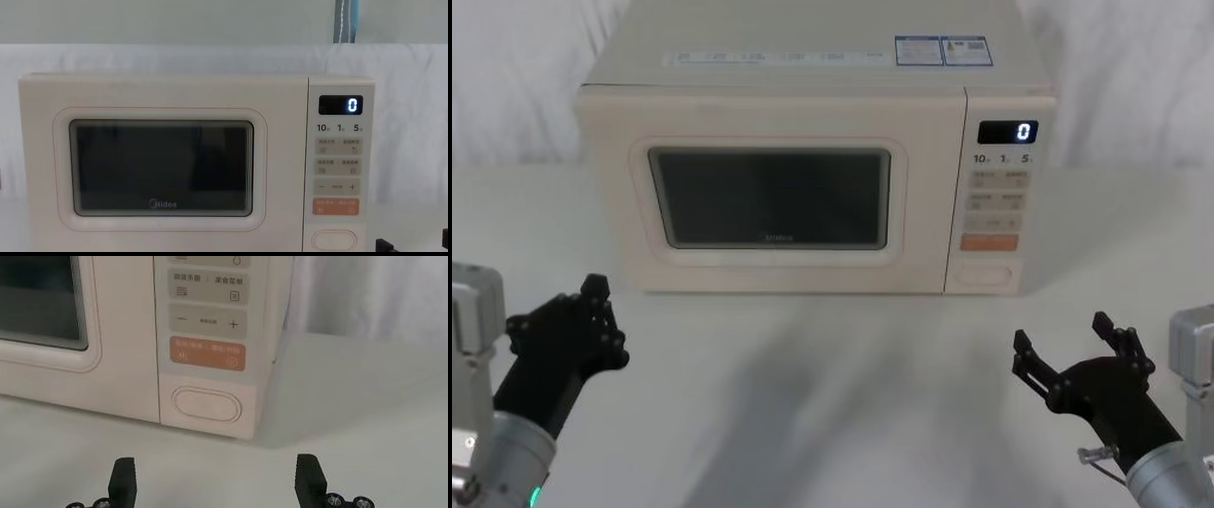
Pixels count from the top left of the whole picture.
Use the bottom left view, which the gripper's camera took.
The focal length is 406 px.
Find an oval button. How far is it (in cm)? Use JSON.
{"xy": [208, 404], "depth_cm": 32.7}
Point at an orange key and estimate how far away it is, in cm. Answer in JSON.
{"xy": [208, 354], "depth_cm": 30.8}
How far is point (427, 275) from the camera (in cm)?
56.1
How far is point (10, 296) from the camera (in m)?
0.346
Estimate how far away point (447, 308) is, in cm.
56.9
